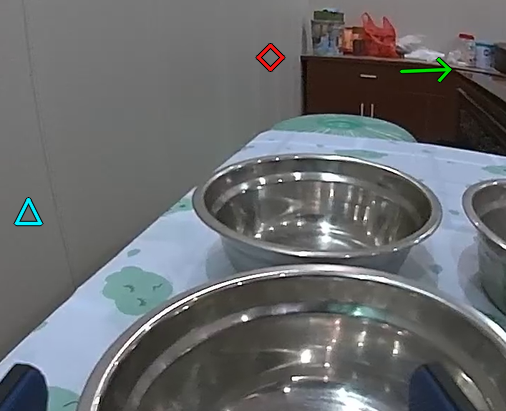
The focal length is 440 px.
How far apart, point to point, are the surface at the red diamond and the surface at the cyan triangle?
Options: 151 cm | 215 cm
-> 151 cm
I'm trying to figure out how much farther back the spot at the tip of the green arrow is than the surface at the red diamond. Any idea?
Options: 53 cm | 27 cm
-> 53 cm
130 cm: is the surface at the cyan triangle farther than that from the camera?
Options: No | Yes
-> No
